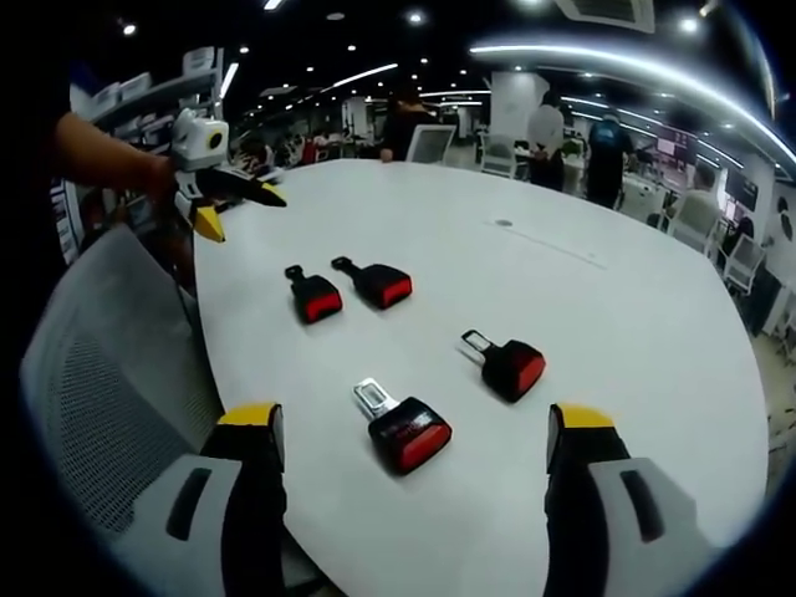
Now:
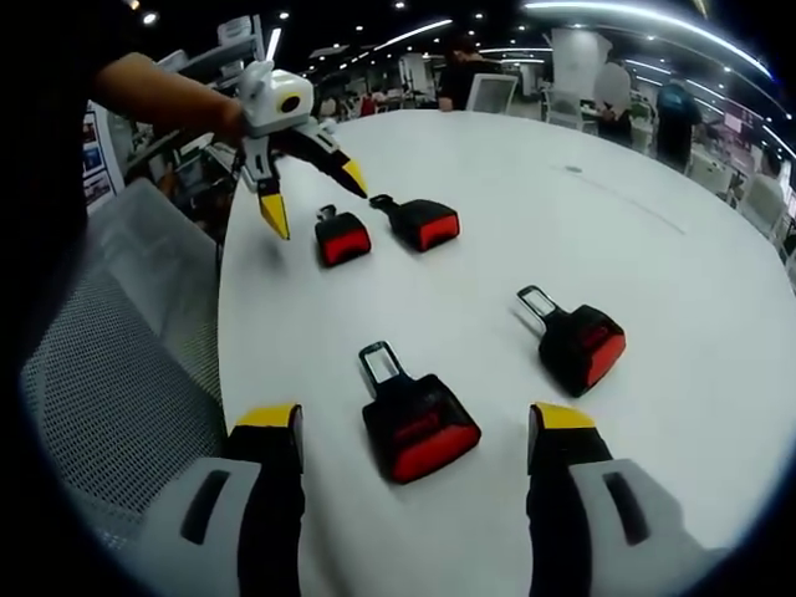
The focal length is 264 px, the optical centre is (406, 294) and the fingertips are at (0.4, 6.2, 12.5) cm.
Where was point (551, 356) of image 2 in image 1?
[491, 377]
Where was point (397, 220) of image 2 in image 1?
[360, 283]
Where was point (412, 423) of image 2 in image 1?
[406, 428]
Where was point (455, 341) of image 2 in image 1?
[420, 374]
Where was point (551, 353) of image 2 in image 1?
[491, 376]
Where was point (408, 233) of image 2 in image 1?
[370, 293]
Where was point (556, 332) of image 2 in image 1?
[493, 361]
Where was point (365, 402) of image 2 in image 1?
[367, 422]
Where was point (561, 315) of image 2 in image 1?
[495, 349]
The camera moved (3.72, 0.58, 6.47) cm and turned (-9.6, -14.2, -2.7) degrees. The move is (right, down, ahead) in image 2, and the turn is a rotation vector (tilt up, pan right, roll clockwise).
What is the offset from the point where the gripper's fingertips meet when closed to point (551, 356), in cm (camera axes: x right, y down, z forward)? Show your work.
Match in image 1: (491, 377)
Lens distortion: too large to triangulate
Depth ≈ 14.5 cm
Right of the camera ≈ 9.2 cm
Down from the camera ≈ 3.9 cm
From the fingertips = (right, down, depth) − fingertips = (9.2, 3.9, 14.5) − (0.4, 6.2, 12.5) = (8.8, -2.3, 2.0) cm
Between the fingers? no
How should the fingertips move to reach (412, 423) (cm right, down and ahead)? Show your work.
Match in image 1: (406, 428)
Lens distortion: small
Without the rotation = (406, 428) rotated by (9.6, 14.2, 2.7) degrees = (465, 380)
Parallax in x = 465 − 412 = 53 px
Pixels from centre = 465 − 406 = 59 px
Depth = (focal length × move right − pixels from centre × move ahead) / parallax = (264 × 3.72 − 59 × 6.47) / 53 = (982.08 − 381.73) / 53 = 600.35 / 53 = 11.3 cm
Right of the camera ≈ 0.3 cm
Down from the camera ≈ 6.0 cm
From the fingertips = (right, down, depth) − fingertips = (0.3, 6.0, 11.3) − (0.4, 6.2, 12.5) = (-0.1, -0.2, -1.2) cm
Between the fingers? yes
